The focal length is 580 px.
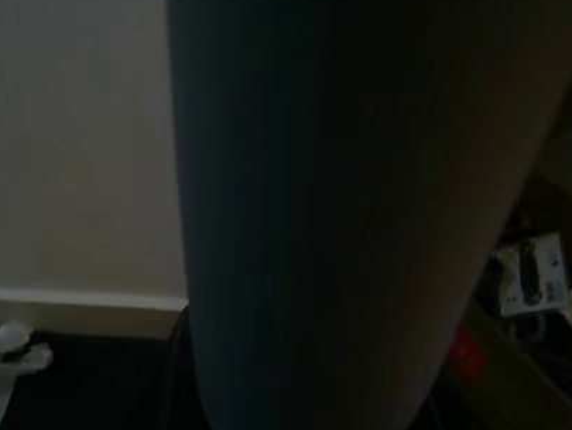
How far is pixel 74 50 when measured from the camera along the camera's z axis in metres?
0.452

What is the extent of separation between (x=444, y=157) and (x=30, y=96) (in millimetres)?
499

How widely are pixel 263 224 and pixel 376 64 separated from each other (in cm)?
1.7

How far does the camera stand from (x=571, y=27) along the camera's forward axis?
4.6 centimetres

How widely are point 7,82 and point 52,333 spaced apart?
37.3 centimetres

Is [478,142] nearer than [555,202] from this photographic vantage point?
Yes

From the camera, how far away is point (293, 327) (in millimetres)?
58

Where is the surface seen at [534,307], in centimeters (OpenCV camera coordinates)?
(31.3, 11.8, 73.6)

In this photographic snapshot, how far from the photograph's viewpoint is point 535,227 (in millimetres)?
853

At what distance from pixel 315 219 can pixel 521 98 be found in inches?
0.76

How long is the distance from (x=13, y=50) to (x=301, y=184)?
0.475m

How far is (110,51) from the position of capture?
454 mm

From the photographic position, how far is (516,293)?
754 mm

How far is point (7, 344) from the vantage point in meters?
0.680

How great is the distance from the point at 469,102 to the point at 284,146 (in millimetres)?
15

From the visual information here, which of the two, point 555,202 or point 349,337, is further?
point 555,202

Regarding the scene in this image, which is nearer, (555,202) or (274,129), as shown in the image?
(274,129)

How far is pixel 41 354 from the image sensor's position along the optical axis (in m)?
0.685

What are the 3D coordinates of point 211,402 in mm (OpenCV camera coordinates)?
(-8, 21, 63)

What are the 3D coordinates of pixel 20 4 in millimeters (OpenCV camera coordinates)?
(-199, -157, 427)

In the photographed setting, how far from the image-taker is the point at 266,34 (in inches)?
1.78
